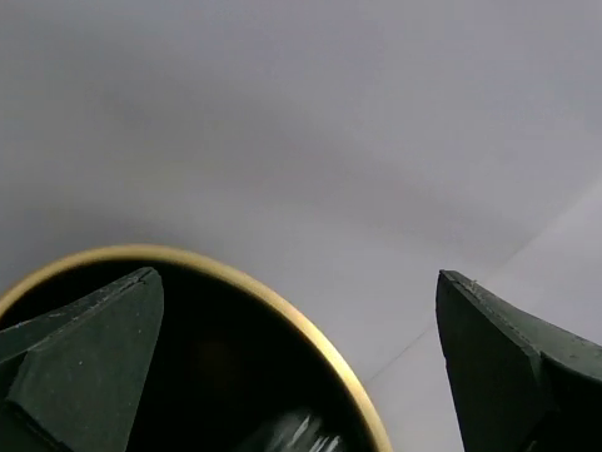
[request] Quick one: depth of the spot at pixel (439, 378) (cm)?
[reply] approx. 68.4 cm
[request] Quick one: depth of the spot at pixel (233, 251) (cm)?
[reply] approx. 38.1 cm
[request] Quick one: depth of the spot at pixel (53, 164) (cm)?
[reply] approx. 26.2 cm
